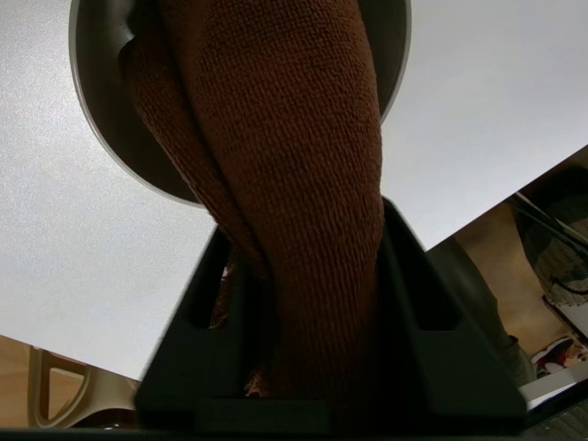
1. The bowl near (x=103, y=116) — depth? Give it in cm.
The depth is 12.8 centimeters.
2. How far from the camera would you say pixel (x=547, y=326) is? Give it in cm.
The depth is 294.5 centimeters.
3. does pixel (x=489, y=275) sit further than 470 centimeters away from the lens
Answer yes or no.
no
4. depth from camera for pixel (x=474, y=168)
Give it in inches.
Approximately 12.1 inches.
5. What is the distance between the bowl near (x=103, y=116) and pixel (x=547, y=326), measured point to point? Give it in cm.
They're about 348.1 centimeters apart.
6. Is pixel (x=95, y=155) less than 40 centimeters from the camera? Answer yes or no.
yes
